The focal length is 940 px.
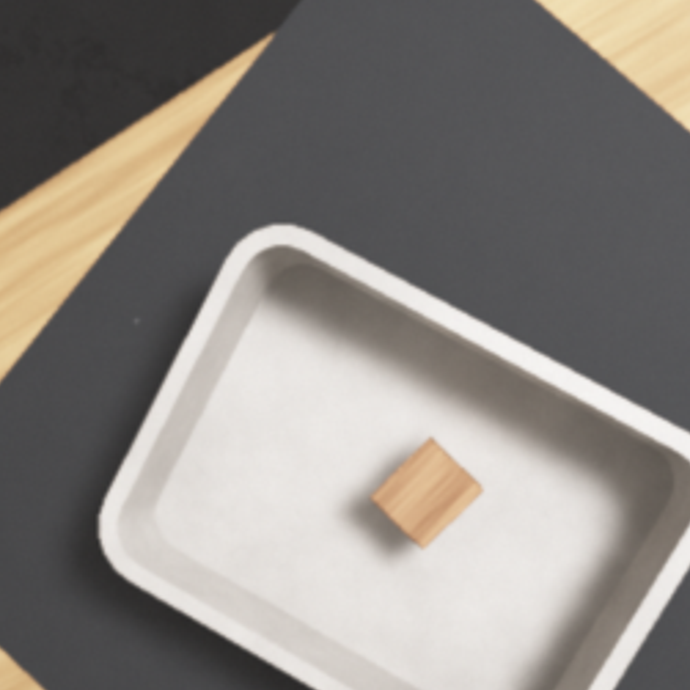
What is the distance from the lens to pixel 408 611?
42.7cm

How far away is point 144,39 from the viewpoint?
1336 millimetres

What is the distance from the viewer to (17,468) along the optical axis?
459 mm

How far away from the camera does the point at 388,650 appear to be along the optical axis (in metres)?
0.427

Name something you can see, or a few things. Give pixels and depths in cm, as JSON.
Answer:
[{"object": "bin", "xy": [339, 578], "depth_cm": 43.2}, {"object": "block", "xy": [427, 493], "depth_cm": 40.1}]

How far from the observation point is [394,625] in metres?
0.427

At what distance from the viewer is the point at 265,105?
0.455 meters

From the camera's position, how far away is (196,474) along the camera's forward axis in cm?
44.4
